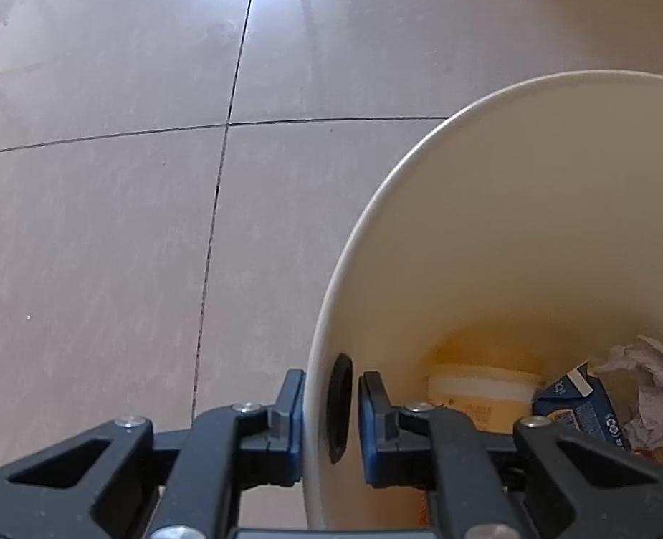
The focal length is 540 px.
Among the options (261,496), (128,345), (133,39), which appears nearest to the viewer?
(261,496)

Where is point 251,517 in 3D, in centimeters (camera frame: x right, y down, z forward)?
(-5.6, 17.3, 33.8)

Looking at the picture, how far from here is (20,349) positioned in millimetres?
411

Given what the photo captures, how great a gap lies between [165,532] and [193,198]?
0.42 metres

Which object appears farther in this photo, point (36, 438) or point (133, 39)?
point (133, 39)

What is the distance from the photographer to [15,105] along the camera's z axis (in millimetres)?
541

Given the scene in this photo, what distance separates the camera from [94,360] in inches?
15.84

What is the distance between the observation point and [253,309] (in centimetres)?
41.0

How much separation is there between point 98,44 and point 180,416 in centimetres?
46.6

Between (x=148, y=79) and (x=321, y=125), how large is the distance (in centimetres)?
21.0

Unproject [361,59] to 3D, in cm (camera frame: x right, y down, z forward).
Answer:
(3.1, -21.5, 51.5)

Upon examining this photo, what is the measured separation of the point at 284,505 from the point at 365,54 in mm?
431

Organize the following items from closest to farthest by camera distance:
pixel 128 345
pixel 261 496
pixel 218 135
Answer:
1. pixel 261 496
2. pixel 128 345
3. pixel 218 135

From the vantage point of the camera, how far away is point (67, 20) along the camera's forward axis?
601mm

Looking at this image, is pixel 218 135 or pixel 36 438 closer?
pixel 36 438

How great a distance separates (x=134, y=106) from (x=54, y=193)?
124 millimetres

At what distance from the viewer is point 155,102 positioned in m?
0.51

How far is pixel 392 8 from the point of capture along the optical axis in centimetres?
54.9

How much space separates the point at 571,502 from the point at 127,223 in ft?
1.48

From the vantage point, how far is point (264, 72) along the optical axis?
20.41 inches

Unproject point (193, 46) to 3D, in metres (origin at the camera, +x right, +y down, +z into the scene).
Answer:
(-0.157, -0.251, 0.547)

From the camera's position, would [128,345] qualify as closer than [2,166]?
Yes

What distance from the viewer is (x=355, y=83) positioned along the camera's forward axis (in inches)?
19.73
